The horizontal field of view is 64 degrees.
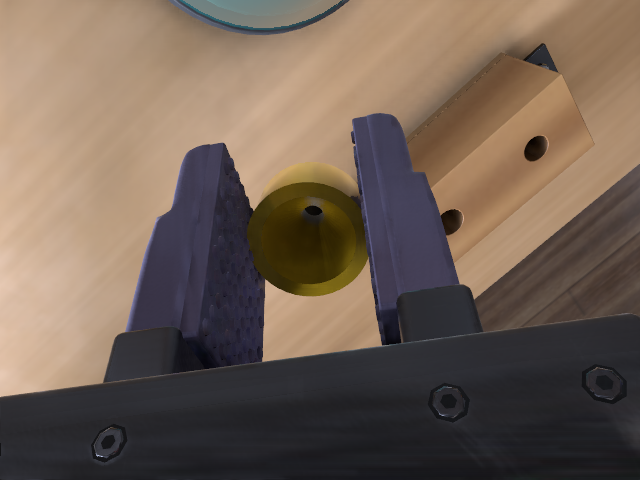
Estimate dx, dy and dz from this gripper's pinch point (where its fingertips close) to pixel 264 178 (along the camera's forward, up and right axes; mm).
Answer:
(147, 20, -26)

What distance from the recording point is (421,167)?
0.265 metres

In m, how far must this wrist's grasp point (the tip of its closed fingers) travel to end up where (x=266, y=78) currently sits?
0.139

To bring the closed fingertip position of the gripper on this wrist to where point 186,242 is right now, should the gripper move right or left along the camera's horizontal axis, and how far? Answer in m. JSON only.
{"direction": "left", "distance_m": 0.021}

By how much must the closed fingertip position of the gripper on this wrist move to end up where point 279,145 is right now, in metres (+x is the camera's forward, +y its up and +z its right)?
(0.140, 0.037, -0.017)

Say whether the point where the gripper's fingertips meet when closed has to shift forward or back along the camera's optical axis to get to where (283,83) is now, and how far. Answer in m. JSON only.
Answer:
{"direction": "forward", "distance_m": 0.124}

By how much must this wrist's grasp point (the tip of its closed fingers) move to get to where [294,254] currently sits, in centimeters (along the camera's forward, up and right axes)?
(0.2, -1.7, -0.3)

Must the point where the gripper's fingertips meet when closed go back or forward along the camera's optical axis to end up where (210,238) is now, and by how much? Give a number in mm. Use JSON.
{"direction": "back", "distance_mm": 33}

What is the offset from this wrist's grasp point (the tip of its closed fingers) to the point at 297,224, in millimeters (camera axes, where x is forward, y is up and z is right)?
(7, -9, -2)

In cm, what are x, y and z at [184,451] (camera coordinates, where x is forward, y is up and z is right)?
(6.3, -2.6, -1.7)

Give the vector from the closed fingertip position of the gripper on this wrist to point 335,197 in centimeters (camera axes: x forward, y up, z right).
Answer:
(-1.2, -0.3, 0.8)

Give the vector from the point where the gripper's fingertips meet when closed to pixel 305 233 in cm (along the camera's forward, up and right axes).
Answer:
(0.8, -1.1, 0.0)

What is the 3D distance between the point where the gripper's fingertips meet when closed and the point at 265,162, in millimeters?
147

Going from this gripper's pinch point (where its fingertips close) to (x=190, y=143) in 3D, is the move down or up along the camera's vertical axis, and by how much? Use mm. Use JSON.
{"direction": "up", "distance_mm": 35}

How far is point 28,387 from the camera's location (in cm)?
30.1

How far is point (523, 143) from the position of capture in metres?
0.253

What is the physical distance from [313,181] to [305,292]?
2.9 centimetres

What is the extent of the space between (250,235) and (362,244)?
0.027m

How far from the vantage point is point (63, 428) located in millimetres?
68

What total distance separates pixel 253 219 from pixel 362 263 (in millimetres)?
28
